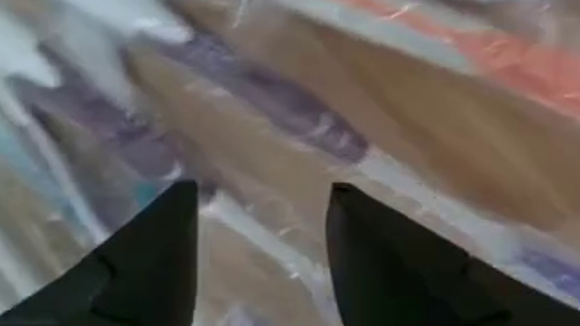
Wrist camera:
Guess how far the point at (x=476, y=178) is from the lens.
5.5 in
Let me know the depth of the point at (x=252, y=204).
6.1 in
Compared with the point at (x=192, y=7), is the point at (x=313, y=298) closer to the camera? Reply YES or NO.
NO
What's the depth to the point at (x=513, y=123)?
5.3 in
Work out how far the point at (x=552, y=85) is from the camera's viewpoint.
5.1 in
